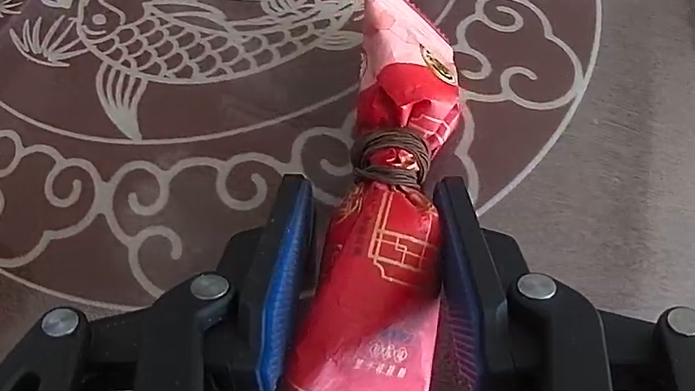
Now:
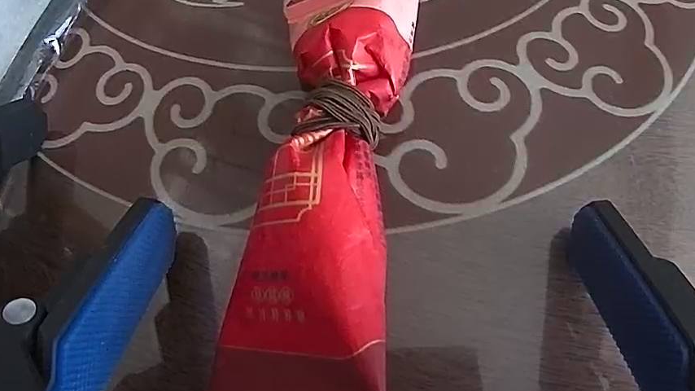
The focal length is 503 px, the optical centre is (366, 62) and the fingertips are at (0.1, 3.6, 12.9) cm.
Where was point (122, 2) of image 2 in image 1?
out of view
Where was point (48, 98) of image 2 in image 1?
out of view
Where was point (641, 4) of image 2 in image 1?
[471, 101]
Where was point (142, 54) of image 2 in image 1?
out of view
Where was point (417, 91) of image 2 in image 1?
[178, 177]
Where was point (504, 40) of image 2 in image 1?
[284, 132]
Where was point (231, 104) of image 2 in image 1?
[31, 162]
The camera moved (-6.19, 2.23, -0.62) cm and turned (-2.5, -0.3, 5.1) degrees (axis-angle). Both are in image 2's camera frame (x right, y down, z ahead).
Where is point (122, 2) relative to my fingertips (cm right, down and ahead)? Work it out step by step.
In image 1: out of view, so can't triangulate
Depth ≈ 16.2 cm
Right of the camera ≈ -8.7 cm
Down from the camera ≈ -2.2 cm
From the fingertips = (right, down, depth) − fingertips = (-8.7, -2.2, 16.2) − (0.1, 3.6, 12.9) = (-8.8, -5.8, 3.3) cm
Between the fingers? no
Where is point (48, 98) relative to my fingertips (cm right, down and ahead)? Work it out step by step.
In image 1: out of view, so can't triangulate
Depth ≈ 13.8 cm
Right of the camera ≈ -10.3 cm
Down from the camera ≈ 1.1 cm
From the fingertips = (right, down, depth) − fingertips = (-10.3, 1.1, 13.8) − (0.1, 3.6, 12.9) = (-10.4, -2.5, 0.9) cm
Between the fingers? no
